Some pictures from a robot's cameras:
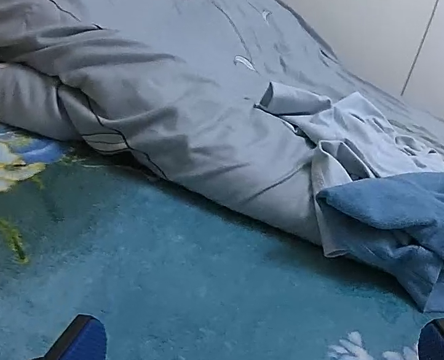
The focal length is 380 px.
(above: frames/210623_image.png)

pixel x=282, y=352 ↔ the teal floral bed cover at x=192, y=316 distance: 5.7 cm.
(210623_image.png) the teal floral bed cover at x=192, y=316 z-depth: 21.1 cm.
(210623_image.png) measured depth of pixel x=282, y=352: 20.1 cm.
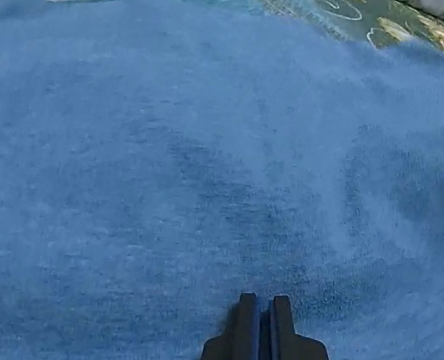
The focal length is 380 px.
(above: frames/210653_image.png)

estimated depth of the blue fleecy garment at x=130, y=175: 12.6 cm.
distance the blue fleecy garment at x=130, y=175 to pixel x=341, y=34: 27.5 cm.
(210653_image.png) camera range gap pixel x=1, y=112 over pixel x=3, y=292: 3.0 cm.
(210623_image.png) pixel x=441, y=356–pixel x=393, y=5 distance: 160.8 cm.
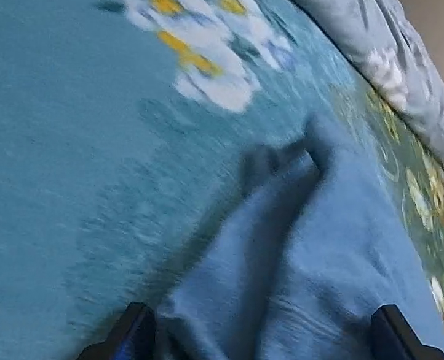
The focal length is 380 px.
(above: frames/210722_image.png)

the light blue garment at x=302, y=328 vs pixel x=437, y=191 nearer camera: The light blue garment at x=302, y=328.
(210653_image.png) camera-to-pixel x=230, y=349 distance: 9.0 cm.
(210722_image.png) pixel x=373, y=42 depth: 44.8 cm.
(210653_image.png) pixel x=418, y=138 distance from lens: 16.5 cm.
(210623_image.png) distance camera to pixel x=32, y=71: 35.5 cm.
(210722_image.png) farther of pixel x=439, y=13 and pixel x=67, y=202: Pixel x=439, y=13.
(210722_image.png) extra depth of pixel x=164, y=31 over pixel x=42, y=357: 10.8 cm.
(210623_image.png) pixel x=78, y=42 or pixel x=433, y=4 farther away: Pixel x=433, y=4.
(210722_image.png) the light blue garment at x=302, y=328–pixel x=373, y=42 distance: 44.7 cm.
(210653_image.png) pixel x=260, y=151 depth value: 14.1 cm.
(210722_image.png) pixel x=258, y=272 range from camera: 12.6 cm.
